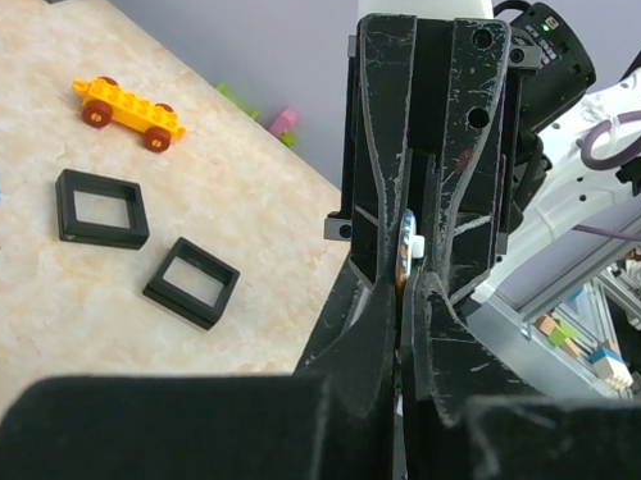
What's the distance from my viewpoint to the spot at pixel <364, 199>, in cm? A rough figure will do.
Approximately 23 cm
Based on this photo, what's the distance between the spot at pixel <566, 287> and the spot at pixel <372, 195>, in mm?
Approximately 757 mm
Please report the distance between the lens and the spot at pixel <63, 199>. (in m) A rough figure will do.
Approximately 0.52 m
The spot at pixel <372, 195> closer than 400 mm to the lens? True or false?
True
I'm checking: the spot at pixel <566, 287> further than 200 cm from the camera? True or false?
False
